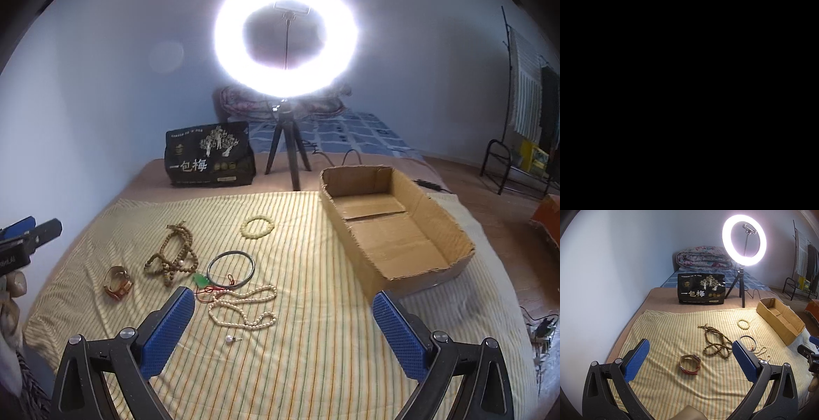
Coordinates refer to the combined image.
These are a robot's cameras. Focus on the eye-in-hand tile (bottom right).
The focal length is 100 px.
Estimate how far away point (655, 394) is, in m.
0.175
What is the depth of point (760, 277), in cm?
153.7
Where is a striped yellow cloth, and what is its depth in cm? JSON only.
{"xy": [673, 326], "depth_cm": 37.5}
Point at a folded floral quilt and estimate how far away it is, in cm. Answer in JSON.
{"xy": [702, 258], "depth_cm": 107.9}
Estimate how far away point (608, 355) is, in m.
0.263
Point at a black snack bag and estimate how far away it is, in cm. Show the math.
Pixel: (701, 289)
Opposite edges: (677, 288), (725, 289)
Size in pixels = √((725 − 677)² + (289 − 288)²) = 48 px
True size ≈ 23.5 cm
Depth = focal length × true size / size in pixels = 100 × 23.5 / 48 = 49.0 cm
